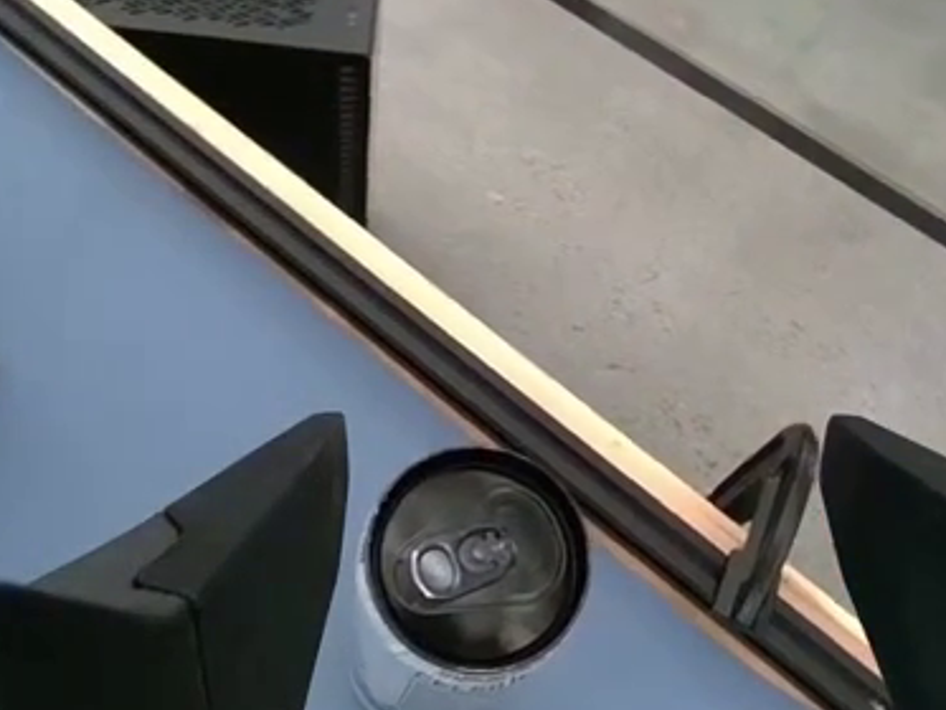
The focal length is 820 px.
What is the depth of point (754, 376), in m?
1.437
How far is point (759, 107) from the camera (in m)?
1.819
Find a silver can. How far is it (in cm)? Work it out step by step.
Position in the image: (473, 559)
Endpoints: (357, 587), (585, 597)
Apparent size = √((585 - 357)² + (597 - 587)²) = 228 px
Real size ≈ 5.3 cm
Distance from the camera = focal length × real size / apparent size = 820 × 5.3 / 228 = 19.1 cm
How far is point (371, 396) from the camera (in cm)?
37.6
